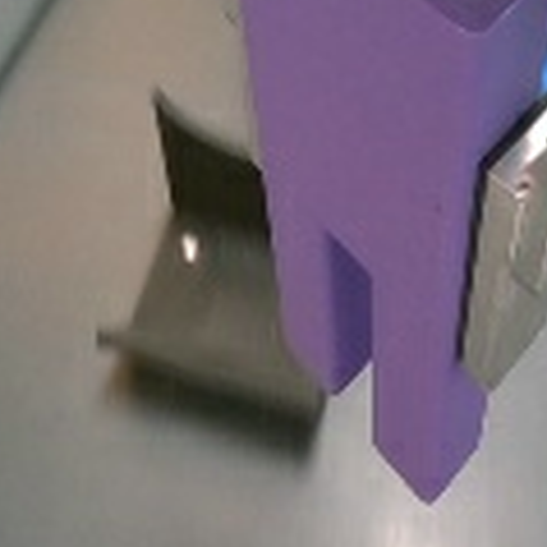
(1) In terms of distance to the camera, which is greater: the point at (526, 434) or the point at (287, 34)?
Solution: the point at (526, 434)
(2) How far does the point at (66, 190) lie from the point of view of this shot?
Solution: approximately 48.8 cm
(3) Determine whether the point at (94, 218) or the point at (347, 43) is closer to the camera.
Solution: the point at (347, 43)
